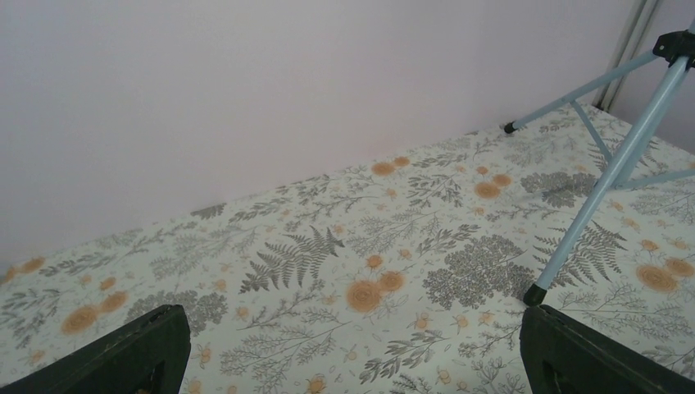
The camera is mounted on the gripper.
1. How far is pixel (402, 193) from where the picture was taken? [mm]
It's about 591 mm away.
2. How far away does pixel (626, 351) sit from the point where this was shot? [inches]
Somewhere near 2.6 in.
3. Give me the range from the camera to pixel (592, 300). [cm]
I'd say 42.0 cm.
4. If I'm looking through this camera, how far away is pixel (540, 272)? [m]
The camera is 0.455 m from pixel (540, 272).
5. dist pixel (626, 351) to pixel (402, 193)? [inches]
roughly 20.8 in
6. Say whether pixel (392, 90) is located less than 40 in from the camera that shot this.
yes
